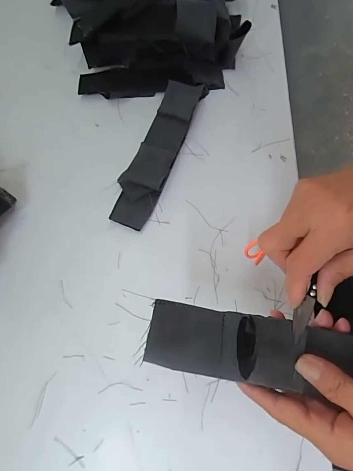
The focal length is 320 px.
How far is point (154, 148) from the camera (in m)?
0.378
